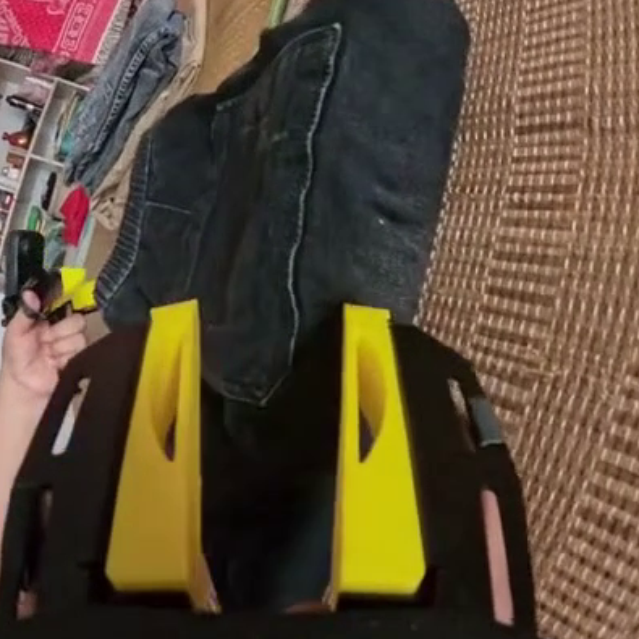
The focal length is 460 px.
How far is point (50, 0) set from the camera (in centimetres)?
197.3

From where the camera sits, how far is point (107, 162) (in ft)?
2.69

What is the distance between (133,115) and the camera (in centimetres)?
76.1

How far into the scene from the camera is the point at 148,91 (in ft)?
2.39
